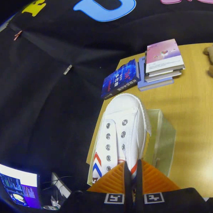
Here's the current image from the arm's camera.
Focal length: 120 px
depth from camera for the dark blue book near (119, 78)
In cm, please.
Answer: 62.0 centimeters
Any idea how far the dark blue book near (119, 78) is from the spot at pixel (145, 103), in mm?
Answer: 220 millimeters
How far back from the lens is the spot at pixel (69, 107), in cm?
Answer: 99.9 centimeters
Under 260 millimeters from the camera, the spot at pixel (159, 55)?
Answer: No
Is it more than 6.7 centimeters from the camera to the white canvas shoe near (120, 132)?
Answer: Yes
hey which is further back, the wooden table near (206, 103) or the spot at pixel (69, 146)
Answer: The spot at pixel (69, 146)
